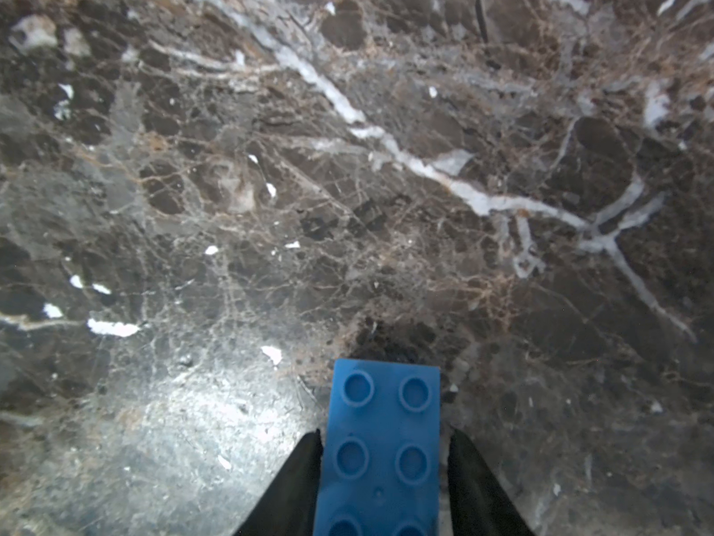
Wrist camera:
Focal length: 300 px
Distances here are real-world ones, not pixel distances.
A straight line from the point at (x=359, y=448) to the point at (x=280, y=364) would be 0.04 m long.
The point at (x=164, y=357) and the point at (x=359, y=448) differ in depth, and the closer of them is the point at (x=359, y=448).
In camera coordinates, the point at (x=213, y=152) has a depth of 0.11 m.
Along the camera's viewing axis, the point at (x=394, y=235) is 0.11 m out.
